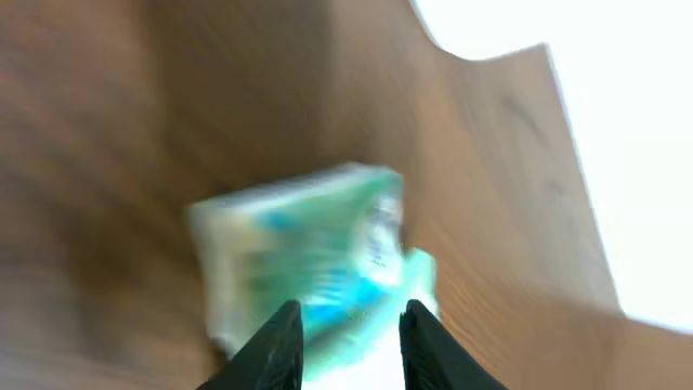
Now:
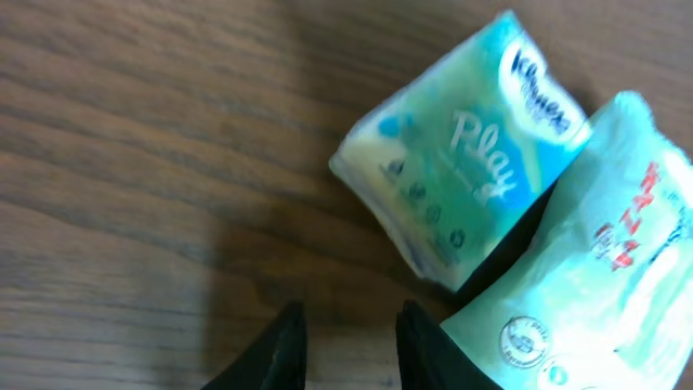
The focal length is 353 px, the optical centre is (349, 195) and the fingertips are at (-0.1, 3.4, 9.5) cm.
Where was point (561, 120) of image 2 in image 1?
[381, 260]
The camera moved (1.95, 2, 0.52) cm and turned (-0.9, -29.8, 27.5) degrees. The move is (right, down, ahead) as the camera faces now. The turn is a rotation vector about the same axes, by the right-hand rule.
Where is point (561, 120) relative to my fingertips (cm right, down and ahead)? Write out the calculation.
Match in image 1: (381, 260)
Lens distortion: small
Corrected for the turn = (381, 260) rotated by (0.9, 29.8, -27.5) degrees = (622, 191)
Shift in y = 191 − 120 = 71 px
Pixels from centre = 191 − 195 = -4 px
Depth = (focal length × move down − pixels from centre × move ahead) ÷ shift = (353 × 2 − (-4) × 0.52) ÷ 71 = (706 − (-2.08)) ÷ 71 = 708.08 ÷ 71 = 10.0 cm
Right of the camera = (x − centre x) × depth ÷ focal length = (561 − 349) × 10.0 ÷ 353 = 6.0 cm
Down from the camera = (y − centre y) × depth ÷ focal length = (120 − 195) × 10.0 ÷ 353 = -2.1 cm
Offset = (right, down, depth) − fingertips = (6.0, -2.1, 10.0) − (-0.1, 3.4, 9.5) = (6.1, -5.5, 0.5) cm
Between the fingers? no
